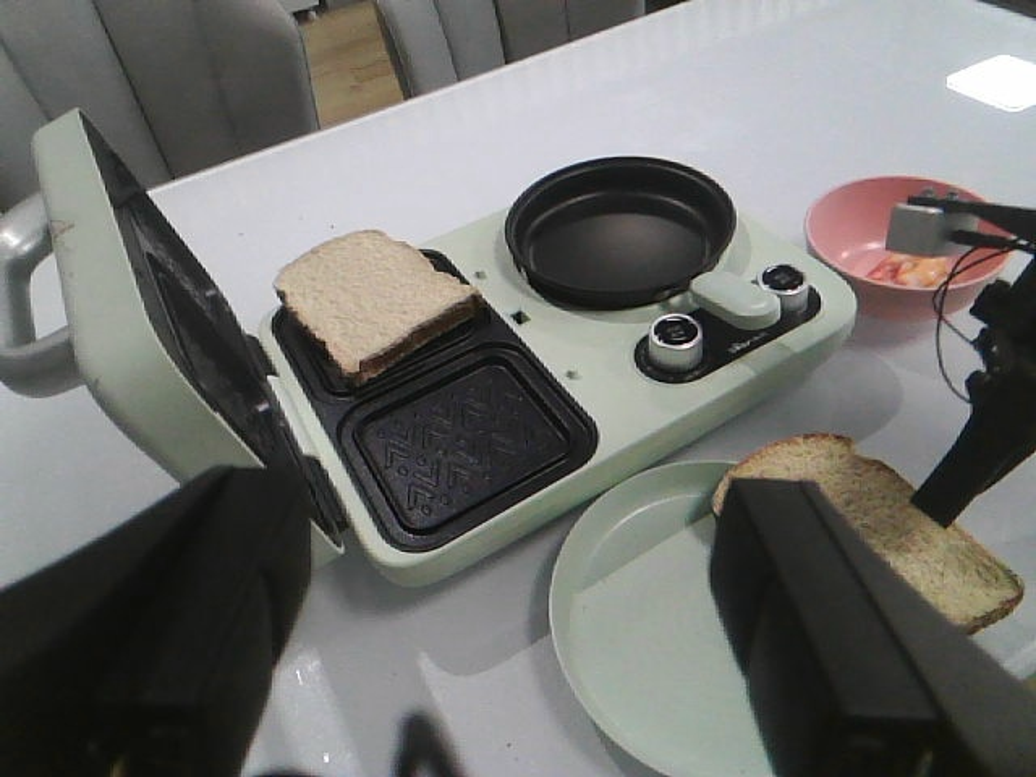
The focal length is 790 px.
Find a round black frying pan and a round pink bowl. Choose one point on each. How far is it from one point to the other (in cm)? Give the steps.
Round black frying pan: pixel (612, 233), depth ≈ 60.4 cm
Round pink bowl: pixel (847, 222), depth ≈ 61.3 cm
Difference across the image ≈ 18.1 cm
Depth difference = 61.3 − 60.4 = 0.9 cm
Total distance = √(difference across the image² + depth difference²) = √(18.1² + 0.9²) = 18.1 cm
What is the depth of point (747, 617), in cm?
9.9
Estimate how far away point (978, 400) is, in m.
0.363
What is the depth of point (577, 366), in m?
0.503
